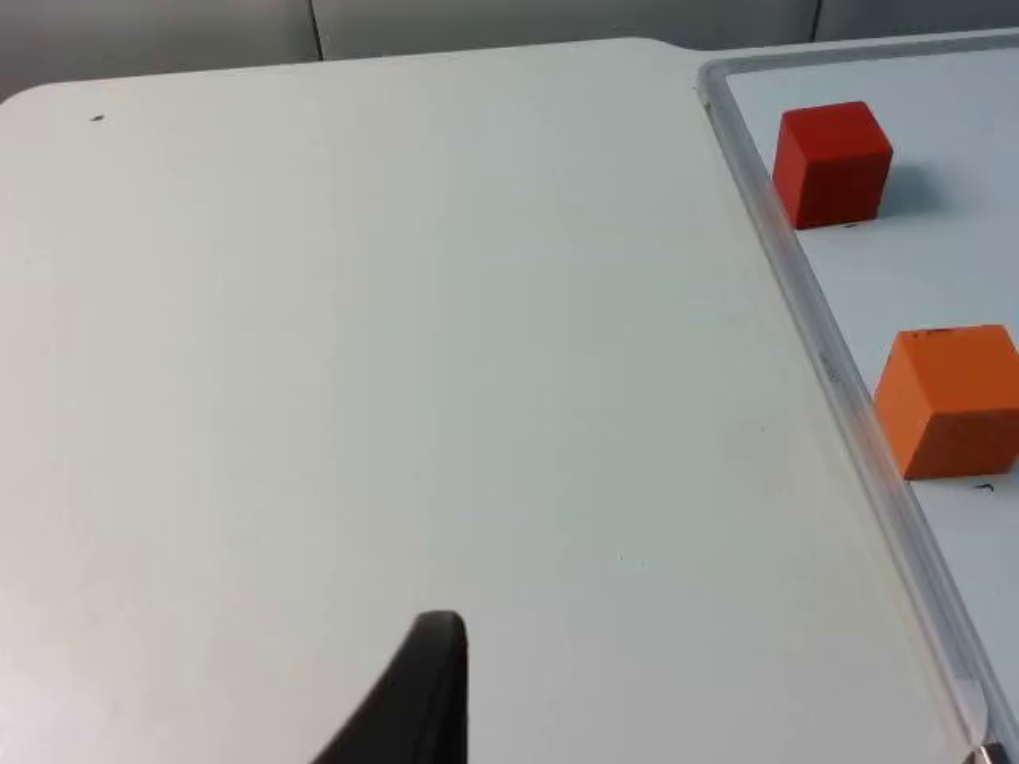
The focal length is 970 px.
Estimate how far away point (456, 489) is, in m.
0.470
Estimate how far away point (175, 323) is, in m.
0.549
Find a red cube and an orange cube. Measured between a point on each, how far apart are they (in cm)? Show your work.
Red cube: at (833, 158), depth ≈ 53.8 cm
Orange cube: at (946, 398), depth ≈ 42.1 cm
Offset across the image ≈ 13.2 cm
Depth offset = 53.8 − 42.1 = 11.7 cm
Straight-line distance = √(offset across the image² + depth offset²) = √(13.2² + 11.7²) = 17.6 cm
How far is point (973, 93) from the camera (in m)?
0.657
